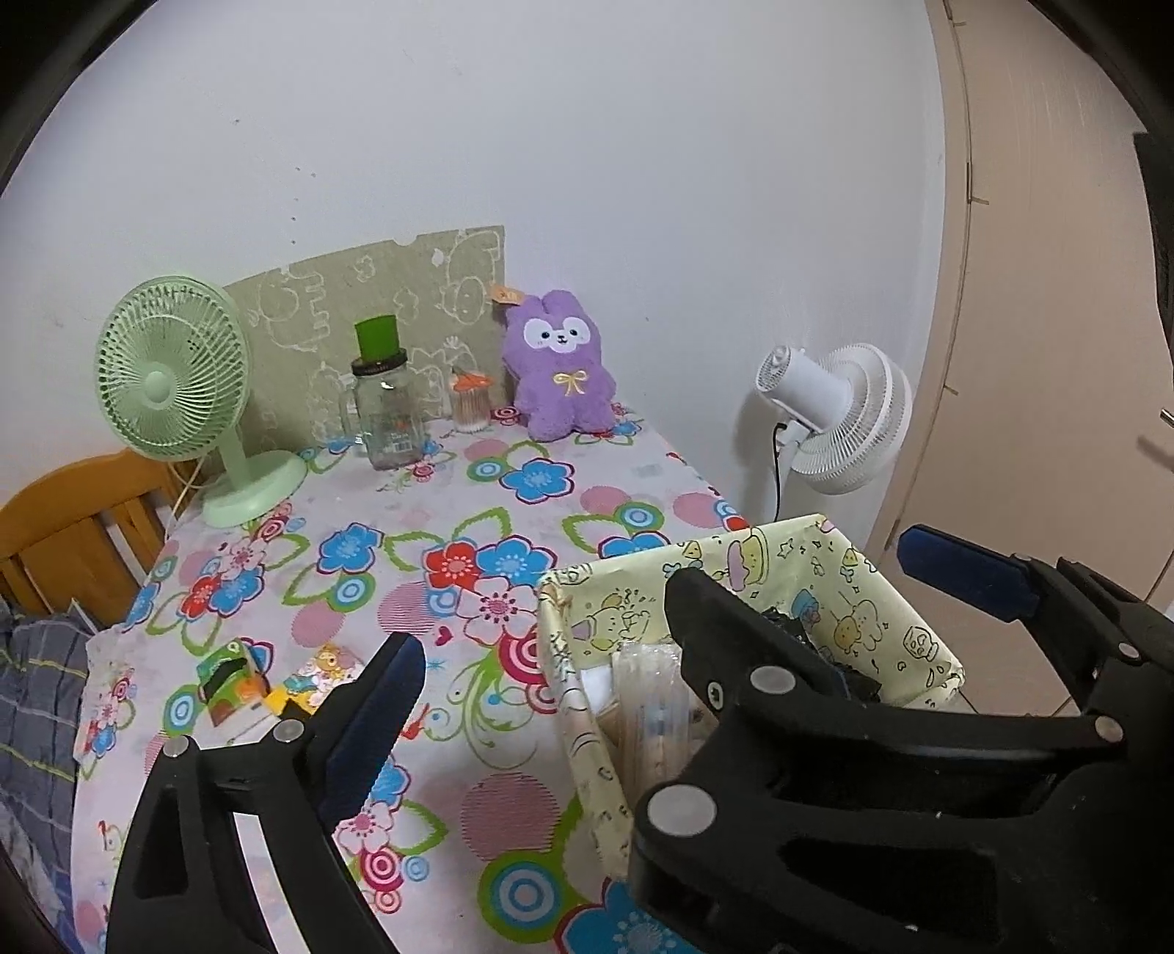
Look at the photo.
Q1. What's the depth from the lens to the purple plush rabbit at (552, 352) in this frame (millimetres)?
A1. Looks like 552 millimetres.

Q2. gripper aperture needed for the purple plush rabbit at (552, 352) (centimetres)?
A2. Best guess: 11.7 centimetres.

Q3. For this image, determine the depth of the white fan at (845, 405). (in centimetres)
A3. Roughly 65.8 centimetres.

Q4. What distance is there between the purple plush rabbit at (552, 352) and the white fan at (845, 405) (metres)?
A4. Looks like 0.488 metres.

